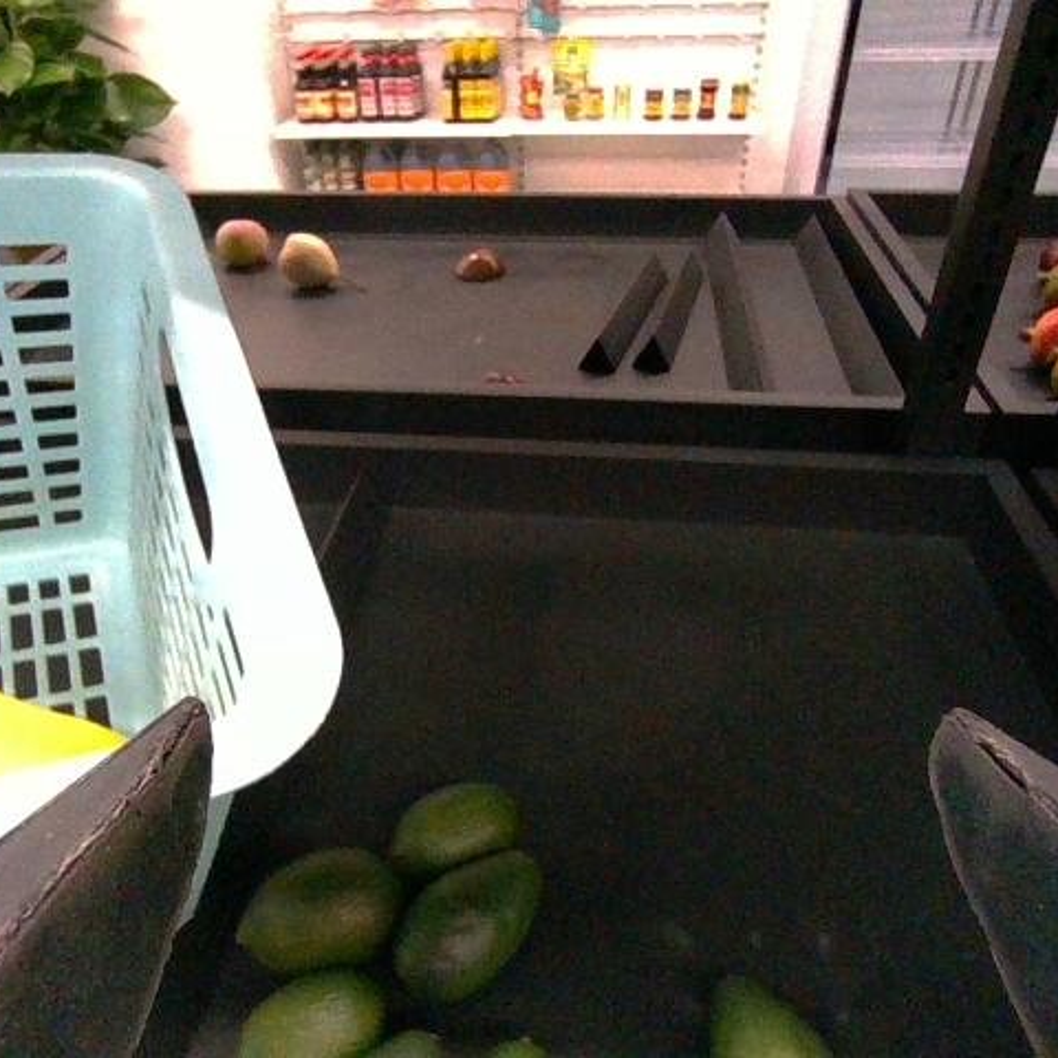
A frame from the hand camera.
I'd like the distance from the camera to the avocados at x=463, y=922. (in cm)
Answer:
45.7 centimeters
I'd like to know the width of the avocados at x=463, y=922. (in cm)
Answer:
5.5 centimeters
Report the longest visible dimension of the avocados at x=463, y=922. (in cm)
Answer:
9.4 centimeters
